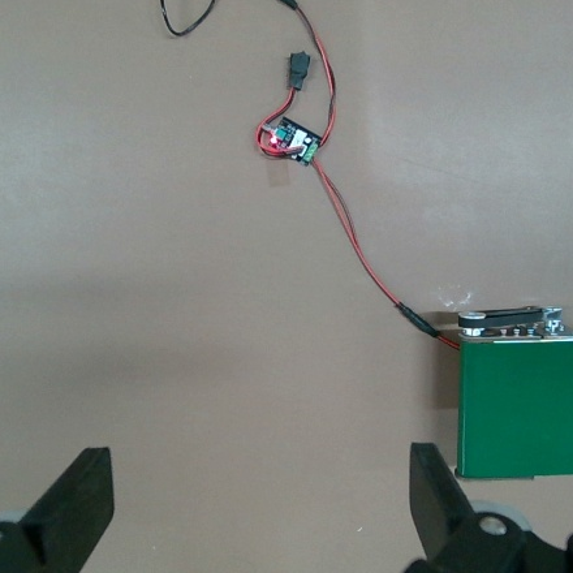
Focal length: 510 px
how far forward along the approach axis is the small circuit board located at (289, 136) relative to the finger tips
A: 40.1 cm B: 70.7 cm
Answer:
A: 40.1 cm
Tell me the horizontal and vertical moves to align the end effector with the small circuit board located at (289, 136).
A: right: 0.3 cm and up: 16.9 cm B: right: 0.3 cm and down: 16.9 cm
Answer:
A: right: 0.3 cm and up: 16.9 cm
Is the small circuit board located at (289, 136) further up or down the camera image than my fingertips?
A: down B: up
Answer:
B: up
